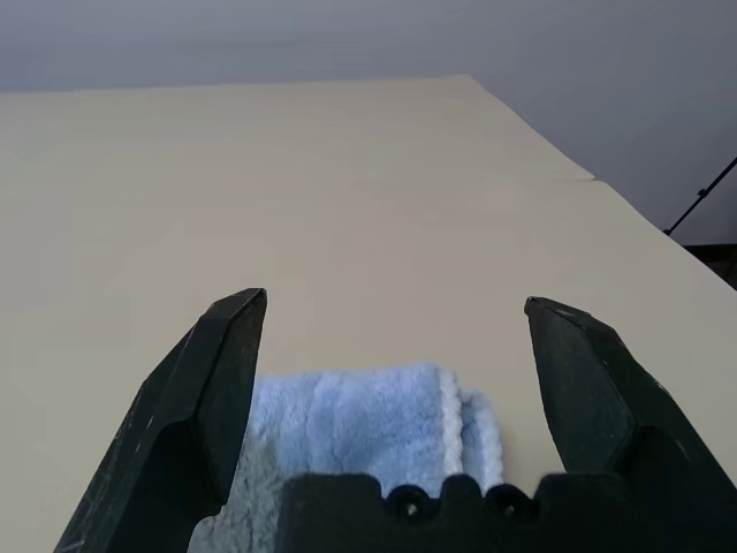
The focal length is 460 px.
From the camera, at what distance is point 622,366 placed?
86mm

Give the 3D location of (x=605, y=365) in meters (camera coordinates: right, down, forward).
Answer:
(0.047, 0.017, 0.086)

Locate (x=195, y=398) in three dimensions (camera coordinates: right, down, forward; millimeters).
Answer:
(-29, 21, 77)

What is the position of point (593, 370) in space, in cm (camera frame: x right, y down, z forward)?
(4.6, 1.9, 8.9)

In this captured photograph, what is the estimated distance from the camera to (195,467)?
8.0 cm

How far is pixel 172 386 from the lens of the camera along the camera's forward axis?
0.261 feet

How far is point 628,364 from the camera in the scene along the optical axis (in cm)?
8.6

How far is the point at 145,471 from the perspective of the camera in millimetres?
66

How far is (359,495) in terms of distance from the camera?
2.37 inches

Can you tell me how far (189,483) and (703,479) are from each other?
8.2 centimetres

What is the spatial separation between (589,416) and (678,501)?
22mm

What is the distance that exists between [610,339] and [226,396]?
0.079 m

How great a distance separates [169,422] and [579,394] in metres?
0.079

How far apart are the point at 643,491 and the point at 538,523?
32 millimetres

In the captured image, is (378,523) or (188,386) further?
(188,386)

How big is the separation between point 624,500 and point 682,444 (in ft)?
0.061

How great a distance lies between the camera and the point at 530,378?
228mm

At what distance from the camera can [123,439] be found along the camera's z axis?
2.71 inches

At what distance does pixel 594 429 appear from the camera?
3.43 inches
